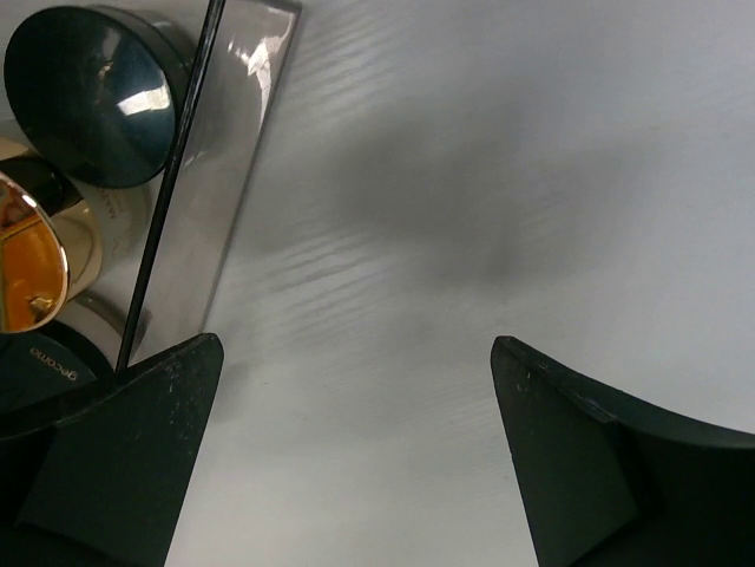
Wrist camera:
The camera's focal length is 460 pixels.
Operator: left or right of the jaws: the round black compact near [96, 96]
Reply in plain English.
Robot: The round black compact near [96, 96] lies to the gripper's left.
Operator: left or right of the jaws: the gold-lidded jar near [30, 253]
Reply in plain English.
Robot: The gold-lidded jar near [30, 253] lies to the gripper's left.
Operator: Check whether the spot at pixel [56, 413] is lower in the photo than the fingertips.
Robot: Yes.
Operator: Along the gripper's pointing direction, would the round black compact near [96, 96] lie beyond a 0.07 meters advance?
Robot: No
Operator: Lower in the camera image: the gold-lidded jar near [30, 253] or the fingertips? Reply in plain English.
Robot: The fingertips are lower in the camera image.
